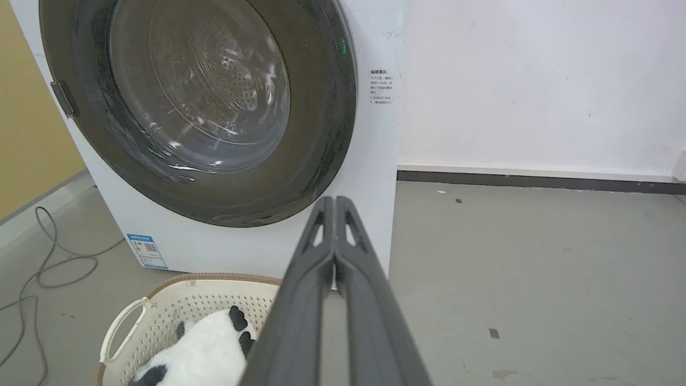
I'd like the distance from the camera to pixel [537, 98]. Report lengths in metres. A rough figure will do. Depth: 0.89 m.
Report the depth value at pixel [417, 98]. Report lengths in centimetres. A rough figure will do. That's 94 cm.
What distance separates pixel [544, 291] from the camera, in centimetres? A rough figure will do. The depth is 71 cm.
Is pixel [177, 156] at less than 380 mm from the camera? No
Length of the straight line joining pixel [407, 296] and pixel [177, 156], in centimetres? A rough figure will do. The distance is about 57 cm.
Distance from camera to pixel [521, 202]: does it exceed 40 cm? Yes
